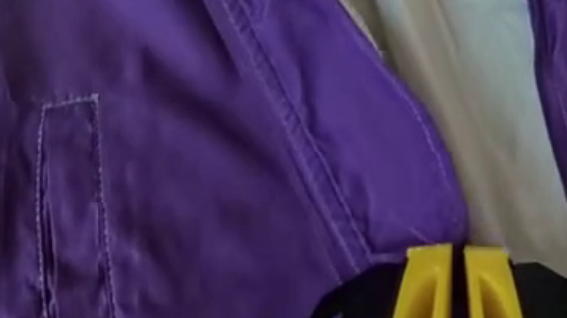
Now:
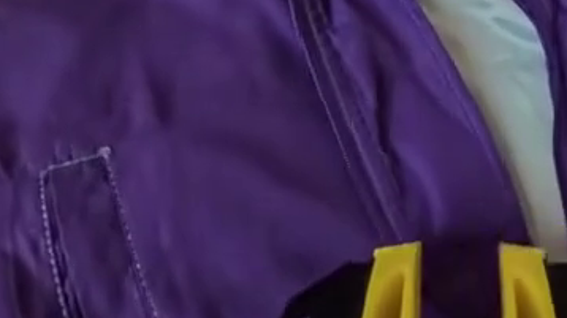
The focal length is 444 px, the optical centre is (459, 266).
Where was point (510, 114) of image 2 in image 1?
[492, 46]
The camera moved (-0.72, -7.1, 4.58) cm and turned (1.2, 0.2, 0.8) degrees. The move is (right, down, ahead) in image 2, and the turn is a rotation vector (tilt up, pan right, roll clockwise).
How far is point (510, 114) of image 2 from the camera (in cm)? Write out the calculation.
In image 1: (492, 46)
Lens distortion: too large to triangulate
Depth ≈ 27.1 cm
